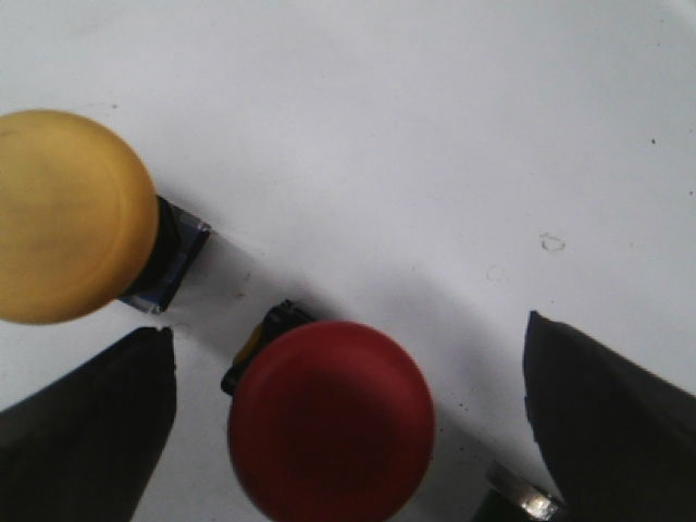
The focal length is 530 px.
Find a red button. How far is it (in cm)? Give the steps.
Location: (332, 418)
Opposite edges: (230, 421), (434, 421)
Size in the image = 434 - 230 = 204 px
Real size ≈ 3.8 cm
Distance = focal length * real size / size in the image = 530 * 3.8 / 204 = 9.9 cm
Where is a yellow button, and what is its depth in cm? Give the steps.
Location: (78, 200)
Opposite edges: (78, 116), (78, 315)
Size in the image = 315 - 116 = 199 px
Real size ≈ 3.6 cm
Distance = focal length * real size / size in the image = 530 * 3.6 / 199 = 9.6 cm
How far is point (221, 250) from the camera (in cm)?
17.2
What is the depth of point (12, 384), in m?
0.160
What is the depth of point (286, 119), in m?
0.179
